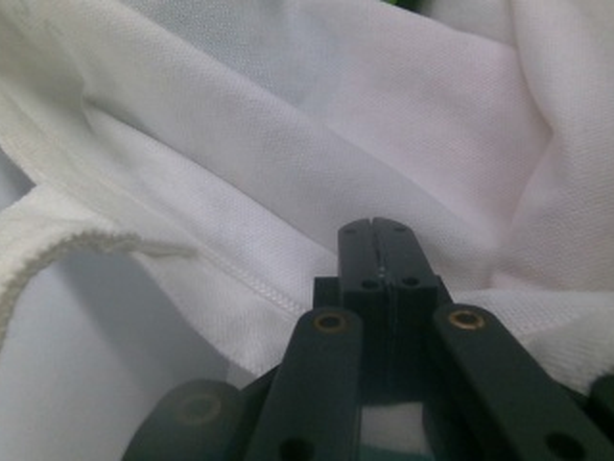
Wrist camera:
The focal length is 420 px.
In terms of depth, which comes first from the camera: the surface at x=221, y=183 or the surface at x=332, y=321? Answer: The surface at x=332, y=321.
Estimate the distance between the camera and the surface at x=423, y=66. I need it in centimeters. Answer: 13.7 cm.
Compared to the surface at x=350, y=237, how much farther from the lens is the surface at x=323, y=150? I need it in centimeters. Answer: 3.1 cm.
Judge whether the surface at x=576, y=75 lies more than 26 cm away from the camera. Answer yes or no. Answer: No.
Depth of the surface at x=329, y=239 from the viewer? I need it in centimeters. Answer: 13.0 cm.
